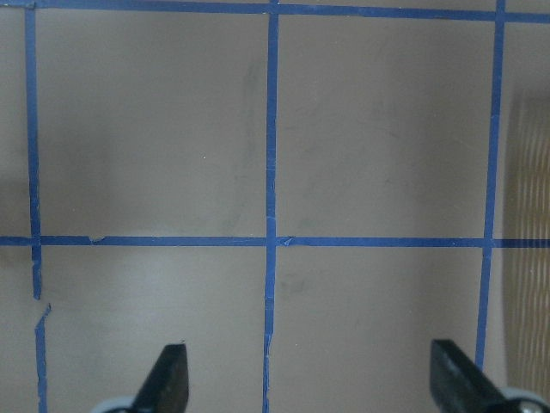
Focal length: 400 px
How far is the spot at pixel [476, 271] from where the picture was taken, in millimetres? Number only. 442
Work out how far the spot at pixel [411, 132] is from the spot at pixel [476, 271]. [millimetres] Number only. 171
What is the distance between the camera and the spot at pixel [382, 41], in millimetres? Number only. 410
How far do you reckon the spot at pixel [337, 336] is from the spot at pixel [491, 157], in millimetres? Number only. 257
depth of the spot at pixel [436, 107]
[millimetres] Number only. 420
Estimate the distance from the camera to the spot at pixel [337, 336]. [millimetres] Number only. 444
Estimate the camera's range to the spot at pixel [369, 182]. [millimetres] Number only. 426
